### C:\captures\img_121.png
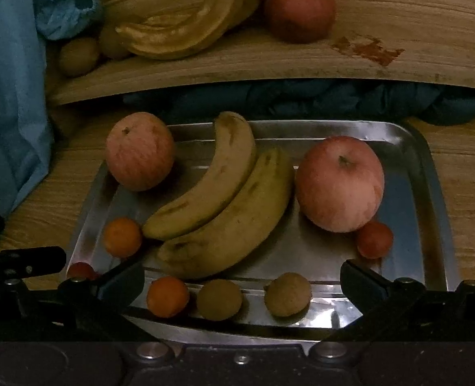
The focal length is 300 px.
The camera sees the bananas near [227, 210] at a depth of twenty-one centimetres.
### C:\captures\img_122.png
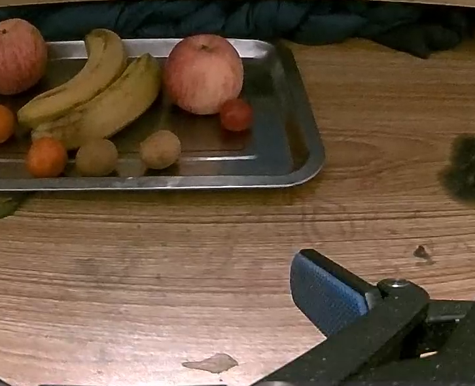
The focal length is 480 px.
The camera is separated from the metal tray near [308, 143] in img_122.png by thirty-five centimetres.
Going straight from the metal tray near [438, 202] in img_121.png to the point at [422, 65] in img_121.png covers twelve centimetres.
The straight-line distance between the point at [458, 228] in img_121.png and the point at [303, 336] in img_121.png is fourteen centimetres.
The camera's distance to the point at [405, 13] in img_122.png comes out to forty-six centimetres.
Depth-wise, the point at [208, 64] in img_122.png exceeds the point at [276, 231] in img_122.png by five centimetres.
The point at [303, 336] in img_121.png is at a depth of seventeen centimetres.
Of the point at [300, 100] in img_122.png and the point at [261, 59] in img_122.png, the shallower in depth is the point at [300, 100] in img_122.png.
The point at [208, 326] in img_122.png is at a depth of twenty-six centimetres.
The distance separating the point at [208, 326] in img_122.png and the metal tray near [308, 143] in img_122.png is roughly fifteen centimetres.
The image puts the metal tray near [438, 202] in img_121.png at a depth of nineteen centimetres.
